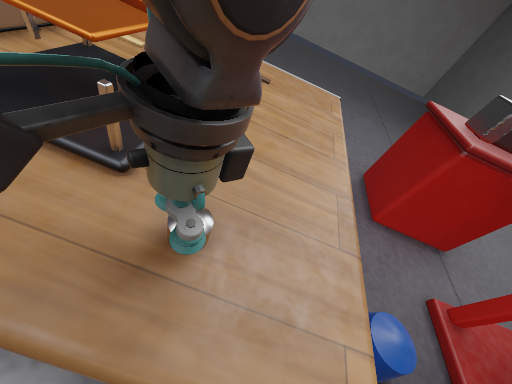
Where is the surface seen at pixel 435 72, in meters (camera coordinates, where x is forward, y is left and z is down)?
(6.035, -5.188, -3.454)

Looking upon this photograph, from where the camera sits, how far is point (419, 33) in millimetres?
5566

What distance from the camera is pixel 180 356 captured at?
19.3 centimetres

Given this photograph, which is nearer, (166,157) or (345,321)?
(166,157)

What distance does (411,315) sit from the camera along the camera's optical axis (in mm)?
1314

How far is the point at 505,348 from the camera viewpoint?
50.76 inches

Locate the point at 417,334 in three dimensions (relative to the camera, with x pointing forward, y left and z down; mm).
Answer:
(1243, -962, 848)

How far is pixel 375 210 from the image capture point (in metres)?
1.76

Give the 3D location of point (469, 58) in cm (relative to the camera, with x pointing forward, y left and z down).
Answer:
(537.4, -549.5, -343.6)

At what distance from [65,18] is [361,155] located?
2732 millimetres

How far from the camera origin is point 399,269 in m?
1.53

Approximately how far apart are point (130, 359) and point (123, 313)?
0.04 m

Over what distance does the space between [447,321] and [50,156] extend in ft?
6.38

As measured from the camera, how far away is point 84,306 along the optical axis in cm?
19.3

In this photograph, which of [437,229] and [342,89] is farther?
[342,89]

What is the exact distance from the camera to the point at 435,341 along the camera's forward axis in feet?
4.11

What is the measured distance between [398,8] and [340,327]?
788.2 cm

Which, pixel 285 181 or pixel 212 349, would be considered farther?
pixel 285 181

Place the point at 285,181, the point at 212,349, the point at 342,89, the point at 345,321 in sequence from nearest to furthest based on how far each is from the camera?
1. the point at 212,349
2. the point at 345,321
3. the point at 285,181
4. the point at 342,89

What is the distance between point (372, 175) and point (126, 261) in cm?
219.5

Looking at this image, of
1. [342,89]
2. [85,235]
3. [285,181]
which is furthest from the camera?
[342,89]

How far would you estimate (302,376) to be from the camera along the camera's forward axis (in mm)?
214

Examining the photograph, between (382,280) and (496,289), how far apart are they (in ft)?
4.01
